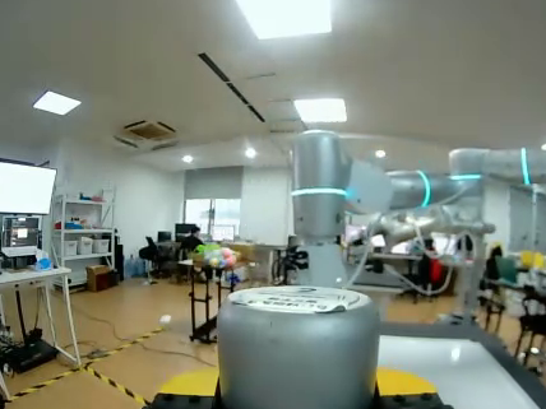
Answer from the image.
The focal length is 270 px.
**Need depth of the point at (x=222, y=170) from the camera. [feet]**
18.1 ft.

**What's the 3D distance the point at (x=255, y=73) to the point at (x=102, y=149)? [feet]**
11.1 ft.

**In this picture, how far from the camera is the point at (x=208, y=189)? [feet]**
18.2 ft.

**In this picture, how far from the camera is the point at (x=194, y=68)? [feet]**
7.9 ft.

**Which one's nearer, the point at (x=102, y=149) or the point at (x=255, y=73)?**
The point at (x=255, y=73).

